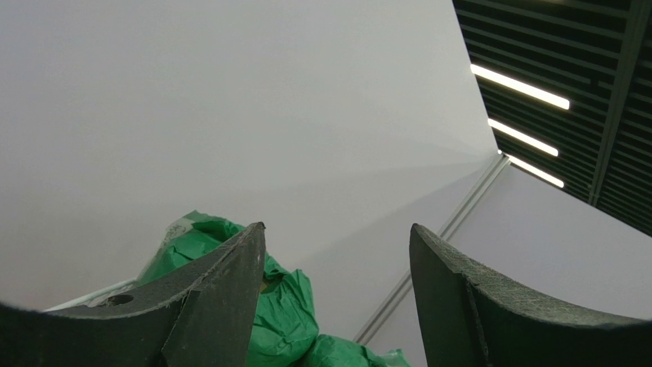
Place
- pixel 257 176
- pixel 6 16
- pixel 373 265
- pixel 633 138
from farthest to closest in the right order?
pixel 633 138, pixel 373 265, pixel 257 176, pixel 6 16

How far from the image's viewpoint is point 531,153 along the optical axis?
3604 mm

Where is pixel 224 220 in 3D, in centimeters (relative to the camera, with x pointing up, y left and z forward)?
(-2.6, 7.1, 25.8)

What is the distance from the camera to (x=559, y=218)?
85.4 centimetres

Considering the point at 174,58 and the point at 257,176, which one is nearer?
the point at 174,58

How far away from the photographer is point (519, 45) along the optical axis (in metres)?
2.42

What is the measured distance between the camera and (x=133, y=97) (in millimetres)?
332

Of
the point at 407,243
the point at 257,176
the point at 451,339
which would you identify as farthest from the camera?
the point at 407,243

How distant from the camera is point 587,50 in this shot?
2.04 meters

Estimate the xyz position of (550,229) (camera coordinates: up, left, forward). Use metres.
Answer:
(-0.111, -0.543, 0.856)

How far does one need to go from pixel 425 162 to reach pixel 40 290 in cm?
62.6

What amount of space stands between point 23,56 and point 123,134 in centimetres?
9.1

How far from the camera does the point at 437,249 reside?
4.34 inches

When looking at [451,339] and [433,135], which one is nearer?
[451,339]

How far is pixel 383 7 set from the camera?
18.42 inches

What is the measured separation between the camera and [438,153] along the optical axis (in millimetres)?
752

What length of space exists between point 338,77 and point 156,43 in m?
0.23

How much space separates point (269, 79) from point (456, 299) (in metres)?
0.37

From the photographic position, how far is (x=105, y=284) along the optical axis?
1.320 feet

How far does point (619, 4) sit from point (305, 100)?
203.3 centimetres

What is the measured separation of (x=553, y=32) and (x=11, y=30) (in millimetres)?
2548

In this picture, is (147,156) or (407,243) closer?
(147,156)

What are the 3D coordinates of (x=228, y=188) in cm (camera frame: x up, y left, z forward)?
(-0.7, 11.9, 45.0)
